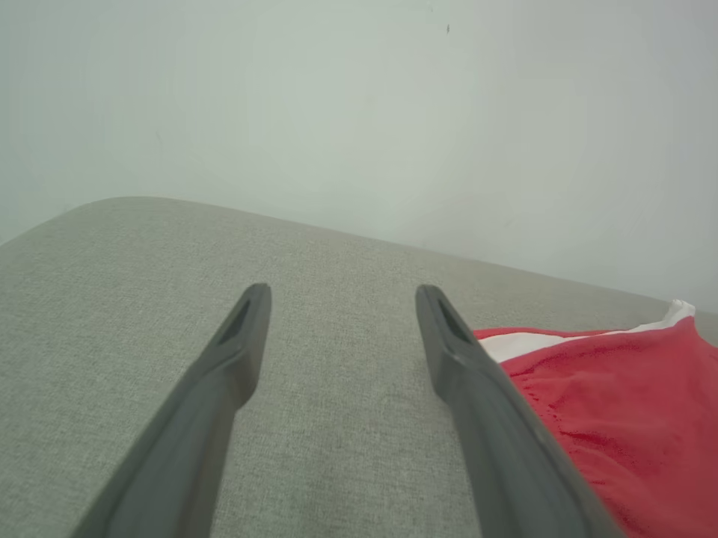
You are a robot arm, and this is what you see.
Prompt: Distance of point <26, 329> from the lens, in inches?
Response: 8.5

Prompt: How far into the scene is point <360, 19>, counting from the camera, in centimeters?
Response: 49.6

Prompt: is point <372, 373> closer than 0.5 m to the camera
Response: yes

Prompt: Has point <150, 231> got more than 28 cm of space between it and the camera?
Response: yes

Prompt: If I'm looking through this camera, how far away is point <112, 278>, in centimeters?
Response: 27.4

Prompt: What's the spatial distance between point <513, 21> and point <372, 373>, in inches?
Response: 20.0

